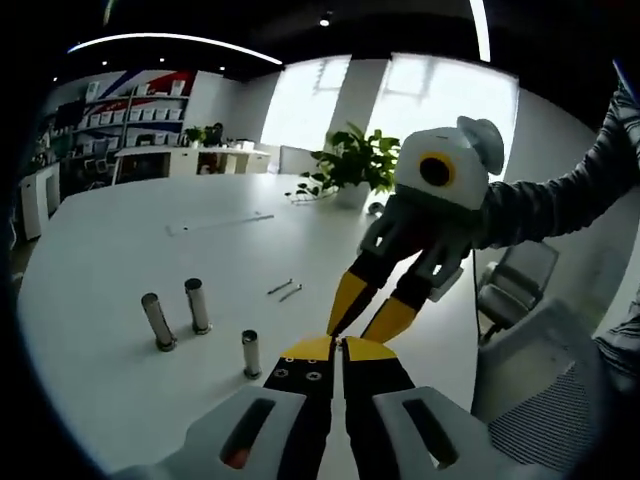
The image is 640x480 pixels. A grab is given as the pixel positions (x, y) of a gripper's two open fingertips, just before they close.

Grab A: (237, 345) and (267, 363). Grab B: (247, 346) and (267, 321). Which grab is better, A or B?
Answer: A

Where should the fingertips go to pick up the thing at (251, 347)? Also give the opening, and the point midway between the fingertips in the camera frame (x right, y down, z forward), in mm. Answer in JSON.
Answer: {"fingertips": [[231, 354], [270, 356]], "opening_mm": 36, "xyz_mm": [-74, 101, 162]}

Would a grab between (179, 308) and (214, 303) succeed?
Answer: Yes

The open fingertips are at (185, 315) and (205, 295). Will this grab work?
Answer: Yes

